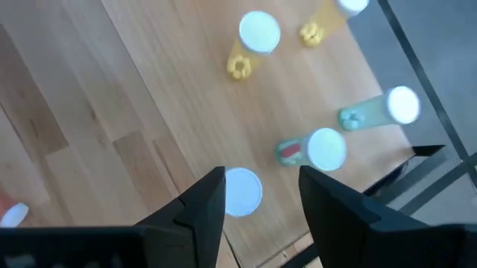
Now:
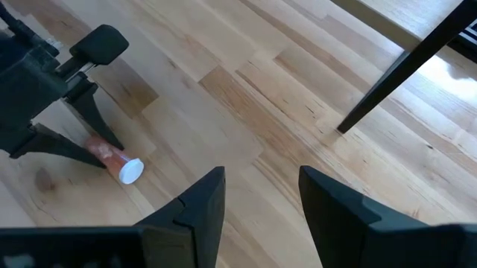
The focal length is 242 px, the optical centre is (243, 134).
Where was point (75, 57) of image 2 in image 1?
moved
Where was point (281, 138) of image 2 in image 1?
hidden
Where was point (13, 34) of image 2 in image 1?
moved
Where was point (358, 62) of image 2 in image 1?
hidden
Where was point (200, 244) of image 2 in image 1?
on the gripper
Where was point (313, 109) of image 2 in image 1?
hidden
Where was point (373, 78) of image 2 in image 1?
hidden
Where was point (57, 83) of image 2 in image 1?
moved
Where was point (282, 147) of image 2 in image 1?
hidden
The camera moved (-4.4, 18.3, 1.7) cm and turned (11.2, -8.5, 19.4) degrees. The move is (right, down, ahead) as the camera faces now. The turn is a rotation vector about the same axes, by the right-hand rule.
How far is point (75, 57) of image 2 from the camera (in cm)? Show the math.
Match in image 1: it moved, so can't triangulate
Depth by eye ≈ 21.3 cm
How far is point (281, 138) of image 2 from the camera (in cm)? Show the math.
Match in image 1: hidden, so can't triangulate
Depth by eye ≈ 27.9 cm
